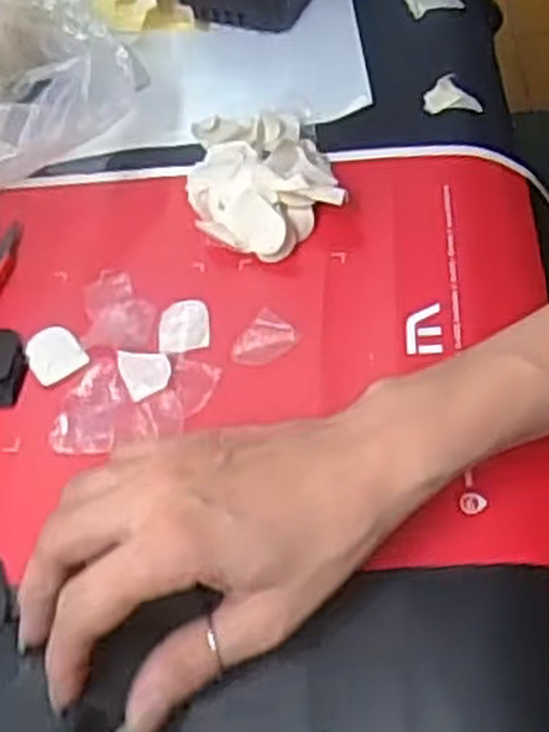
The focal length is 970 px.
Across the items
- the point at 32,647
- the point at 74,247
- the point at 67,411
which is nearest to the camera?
the point at 32,647

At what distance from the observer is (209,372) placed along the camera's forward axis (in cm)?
44.8

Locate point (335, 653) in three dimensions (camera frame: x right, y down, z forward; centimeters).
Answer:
(2.4, 10.2, 37.1)

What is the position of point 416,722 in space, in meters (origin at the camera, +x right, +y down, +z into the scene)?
(0.050, 0.121, 0.356)

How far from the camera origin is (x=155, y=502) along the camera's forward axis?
1.134ft

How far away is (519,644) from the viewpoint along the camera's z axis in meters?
0.367

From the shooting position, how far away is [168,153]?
1.745ft

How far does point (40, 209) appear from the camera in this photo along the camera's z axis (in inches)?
20.66

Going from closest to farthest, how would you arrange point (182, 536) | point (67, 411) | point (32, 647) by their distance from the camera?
point (182, 536) < point (32, 647) < point (67, 411)

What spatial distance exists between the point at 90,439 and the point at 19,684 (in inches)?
3.99

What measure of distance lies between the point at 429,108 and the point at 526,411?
8.99 inches

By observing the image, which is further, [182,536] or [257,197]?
[257,197]

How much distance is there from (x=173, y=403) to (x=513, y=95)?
1.232 m

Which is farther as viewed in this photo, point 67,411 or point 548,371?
point 67,411

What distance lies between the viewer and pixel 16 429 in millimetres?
449

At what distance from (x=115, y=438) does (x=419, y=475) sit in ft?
0.498

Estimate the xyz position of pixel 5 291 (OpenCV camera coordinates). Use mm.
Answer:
(-131, -39, 493)

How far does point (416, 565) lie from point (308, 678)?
56 mm

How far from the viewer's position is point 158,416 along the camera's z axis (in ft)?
1.452

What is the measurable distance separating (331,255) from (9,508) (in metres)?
0.181

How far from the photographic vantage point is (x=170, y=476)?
1.160ft

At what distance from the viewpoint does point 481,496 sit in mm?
392

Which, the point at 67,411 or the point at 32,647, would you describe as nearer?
the point at 32,647
